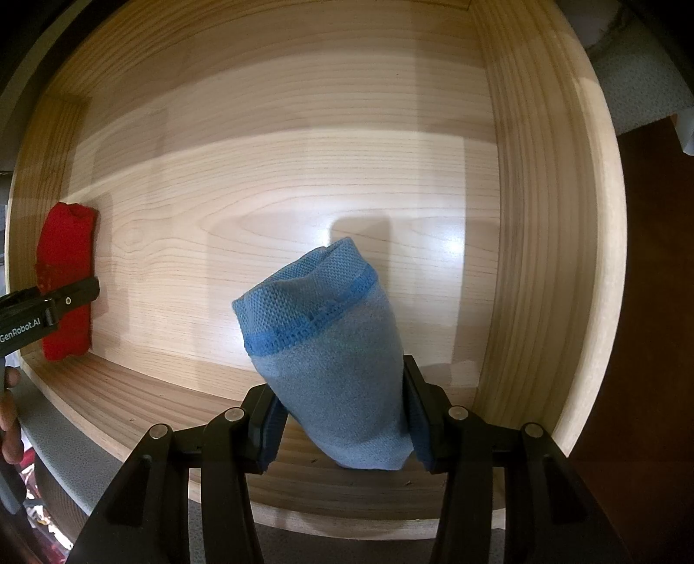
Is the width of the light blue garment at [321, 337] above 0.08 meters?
no
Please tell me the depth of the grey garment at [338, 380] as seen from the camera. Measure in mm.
82 millimeters
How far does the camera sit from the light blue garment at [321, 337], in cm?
7.8 centimeters
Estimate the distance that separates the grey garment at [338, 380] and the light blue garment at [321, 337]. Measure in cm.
1.6 centimeters
